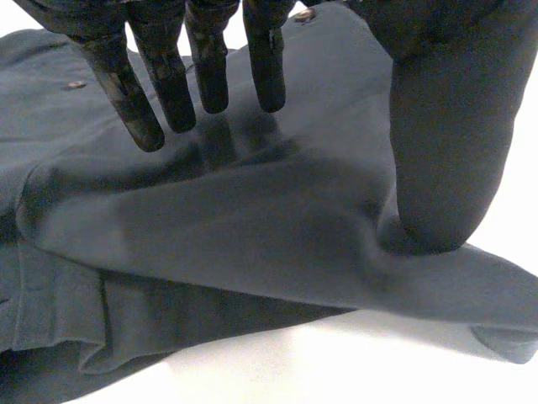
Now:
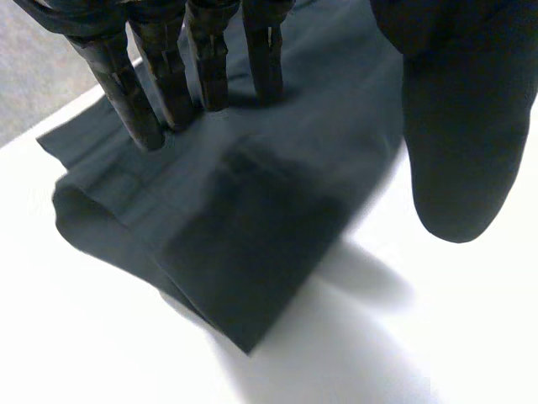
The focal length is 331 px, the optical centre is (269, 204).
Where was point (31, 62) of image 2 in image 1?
out of view
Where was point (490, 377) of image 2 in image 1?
out of view
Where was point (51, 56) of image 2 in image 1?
out of view
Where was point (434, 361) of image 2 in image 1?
out of view
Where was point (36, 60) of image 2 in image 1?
out of view
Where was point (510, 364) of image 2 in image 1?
out of view
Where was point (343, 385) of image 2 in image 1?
out of view
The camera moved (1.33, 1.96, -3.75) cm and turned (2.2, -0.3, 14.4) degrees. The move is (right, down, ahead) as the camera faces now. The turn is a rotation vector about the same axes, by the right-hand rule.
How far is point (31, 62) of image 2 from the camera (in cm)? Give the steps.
Match in image 1: out of view, so can't triangulate
Depth ≈ 61.3 cm
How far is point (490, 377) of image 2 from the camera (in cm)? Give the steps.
Match in image 1: out of view, so can't triangulate
Depth ≈ 24.4 cm
